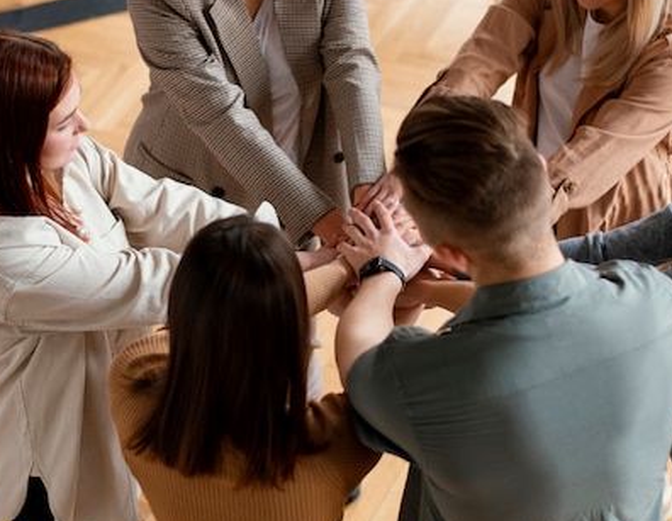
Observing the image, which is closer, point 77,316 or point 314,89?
point 77,316

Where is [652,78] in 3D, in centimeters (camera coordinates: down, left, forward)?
(-31, -54, 236)

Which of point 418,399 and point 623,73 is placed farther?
point 623,73

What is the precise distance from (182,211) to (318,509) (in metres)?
0.72

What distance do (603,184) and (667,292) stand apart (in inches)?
30.3

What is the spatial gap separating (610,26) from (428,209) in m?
0.89

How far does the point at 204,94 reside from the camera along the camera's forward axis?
8.27 feet

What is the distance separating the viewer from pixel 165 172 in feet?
9.01

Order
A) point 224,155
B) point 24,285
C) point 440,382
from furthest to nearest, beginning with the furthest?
point 224,155 > point 24,285 > point 440,382

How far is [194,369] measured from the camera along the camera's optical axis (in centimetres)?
166

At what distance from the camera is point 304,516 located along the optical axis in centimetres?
177

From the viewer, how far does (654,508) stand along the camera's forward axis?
178 cm

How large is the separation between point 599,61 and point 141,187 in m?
0.81

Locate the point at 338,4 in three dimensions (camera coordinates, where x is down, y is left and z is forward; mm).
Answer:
(-479, -5, 2612)

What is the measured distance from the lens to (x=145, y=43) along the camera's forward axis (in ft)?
8.35

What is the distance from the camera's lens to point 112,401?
5.98 ft

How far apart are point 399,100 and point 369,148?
5.65 feet

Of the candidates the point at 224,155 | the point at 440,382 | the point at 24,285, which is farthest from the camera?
the point at 224,155

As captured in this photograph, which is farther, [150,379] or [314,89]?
[314,89]

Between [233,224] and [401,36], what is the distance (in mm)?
3005

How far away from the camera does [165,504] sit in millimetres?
1812

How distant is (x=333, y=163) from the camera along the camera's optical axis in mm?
2751

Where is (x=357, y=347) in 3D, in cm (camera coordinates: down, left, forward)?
(11, -3, 186)
